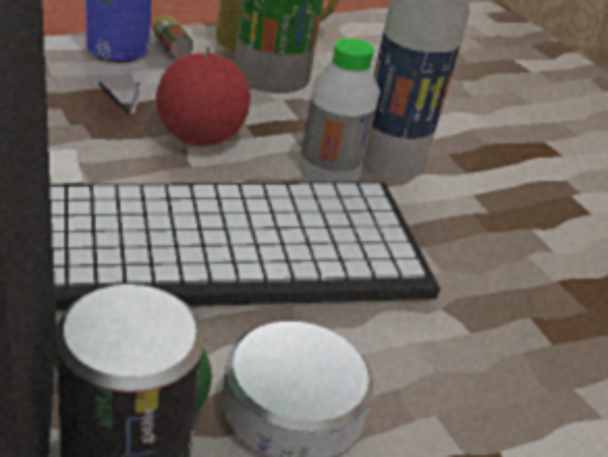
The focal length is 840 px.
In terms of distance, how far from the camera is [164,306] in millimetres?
379

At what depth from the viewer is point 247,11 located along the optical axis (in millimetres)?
786

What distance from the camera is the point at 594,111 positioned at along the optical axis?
0.88m

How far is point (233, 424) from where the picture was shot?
0.47 meters

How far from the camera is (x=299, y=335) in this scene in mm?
504

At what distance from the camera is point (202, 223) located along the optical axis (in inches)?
23.94
